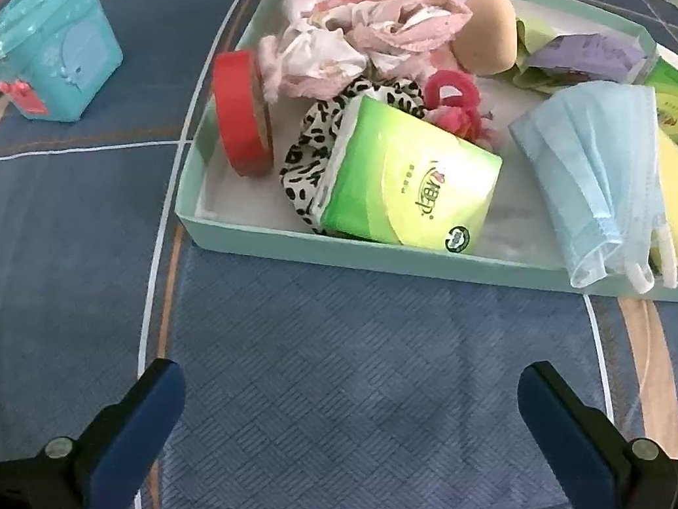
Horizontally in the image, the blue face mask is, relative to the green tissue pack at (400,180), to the right.
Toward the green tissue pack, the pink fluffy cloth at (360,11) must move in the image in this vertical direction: down.
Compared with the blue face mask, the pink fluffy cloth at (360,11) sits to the left in the photo.
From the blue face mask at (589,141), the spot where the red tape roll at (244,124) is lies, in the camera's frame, 143 millimetres to the left, 4 millimetres up and 6 millimetres forward.
